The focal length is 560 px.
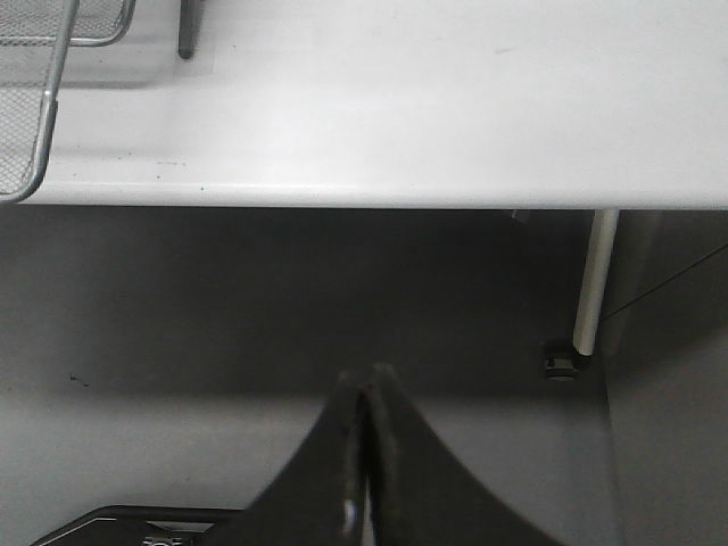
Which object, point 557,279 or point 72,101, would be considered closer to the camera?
point 72,101

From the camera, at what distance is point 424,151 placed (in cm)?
39.4

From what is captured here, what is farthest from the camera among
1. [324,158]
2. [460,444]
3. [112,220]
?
[112,220]

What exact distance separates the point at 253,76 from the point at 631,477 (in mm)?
795

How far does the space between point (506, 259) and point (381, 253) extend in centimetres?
23.8

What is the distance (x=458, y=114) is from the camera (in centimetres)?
40.4

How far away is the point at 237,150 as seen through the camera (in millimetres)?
397

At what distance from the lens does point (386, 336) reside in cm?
101.2

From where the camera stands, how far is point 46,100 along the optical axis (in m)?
0.307

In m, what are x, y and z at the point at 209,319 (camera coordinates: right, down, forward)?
(-0.292, 0.107, 1.028)

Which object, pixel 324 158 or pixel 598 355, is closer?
pixel 324 158

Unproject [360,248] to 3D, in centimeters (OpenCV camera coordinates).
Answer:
(-1.6, -2.4, 106.9)

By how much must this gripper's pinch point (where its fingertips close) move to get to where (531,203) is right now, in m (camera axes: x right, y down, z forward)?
(0.112, -0.072, 0.267)

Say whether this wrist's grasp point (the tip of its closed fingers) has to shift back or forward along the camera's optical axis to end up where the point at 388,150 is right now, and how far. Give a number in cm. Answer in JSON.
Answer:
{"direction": "forward", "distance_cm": 27.8}

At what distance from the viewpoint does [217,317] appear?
3.373 feet

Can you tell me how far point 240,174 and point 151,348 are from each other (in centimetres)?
72.3

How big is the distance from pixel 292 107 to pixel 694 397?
0.557 metres

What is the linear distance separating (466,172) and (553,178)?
0.059 m

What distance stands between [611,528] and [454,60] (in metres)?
0.817

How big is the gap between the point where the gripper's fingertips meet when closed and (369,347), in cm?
89.7

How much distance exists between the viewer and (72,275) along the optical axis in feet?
3.479

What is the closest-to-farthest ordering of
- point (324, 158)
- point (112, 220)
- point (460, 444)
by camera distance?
point (324, 158) < point (460, 444) < point (112, 220)

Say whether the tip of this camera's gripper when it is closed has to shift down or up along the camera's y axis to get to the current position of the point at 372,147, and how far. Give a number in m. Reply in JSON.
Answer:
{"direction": "up", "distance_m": 0.113}

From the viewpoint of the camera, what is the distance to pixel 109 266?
1.065m

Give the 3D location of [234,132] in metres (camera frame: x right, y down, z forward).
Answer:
(-0.096, -0.092, 0.402)

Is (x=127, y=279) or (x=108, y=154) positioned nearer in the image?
(x=108, y=154)

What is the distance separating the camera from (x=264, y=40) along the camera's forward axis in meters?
0.429
